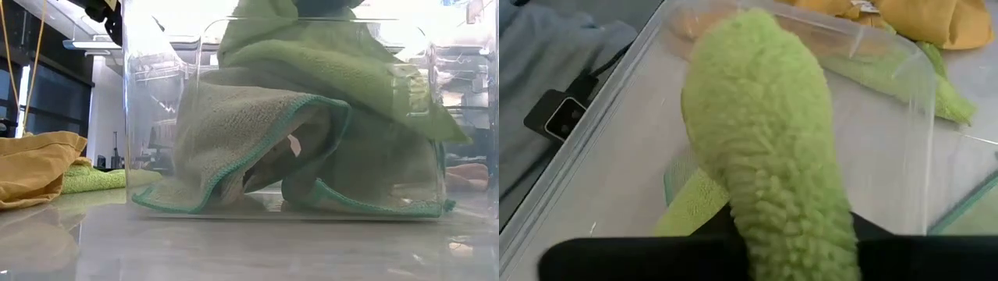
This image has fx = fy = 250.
<question>Give the two-axis move, ignoring depth, that centers the gripper on the light green towel near x=764, y=140. No need to be exact. Write numbers in words.</question>
<answer>Left: seven millimetres and up: thirty millimetres</answer>
<question>the depth at the light green towel near x=764, y=140? No need to be exact. Write numbers in words.</question>
<answer>Seventy-four millimetres</answer>
